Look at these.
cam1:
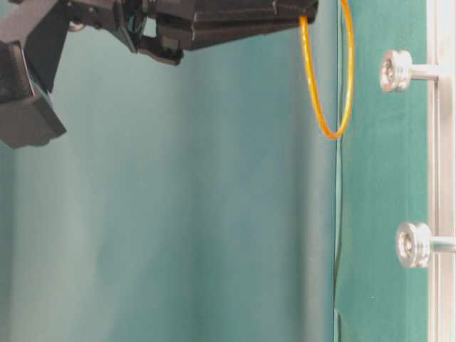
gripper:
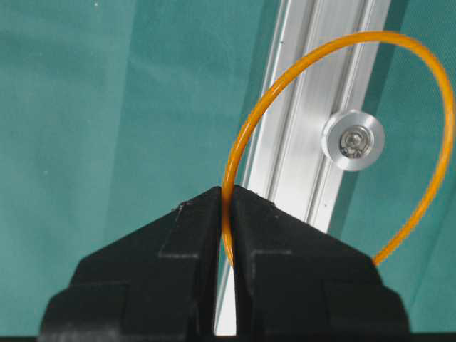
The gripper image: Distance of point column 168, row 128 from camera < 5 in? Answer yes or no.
No.
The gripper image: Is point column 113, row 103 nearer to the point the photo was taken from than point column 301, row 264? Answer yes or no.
No.
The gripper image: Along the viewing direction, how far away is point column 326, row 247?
I'd say 3.5 in.
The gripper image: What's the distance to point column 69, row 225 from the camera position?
That's 13.0 in.
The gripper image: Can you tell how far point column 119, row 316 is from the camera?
Roughly 2.6 in from the viewpoint.
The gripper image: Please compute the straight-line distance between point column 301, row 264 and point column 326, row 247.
Around 0.4 in.
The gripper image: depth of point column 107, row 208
Somewhere near 12.9 in.
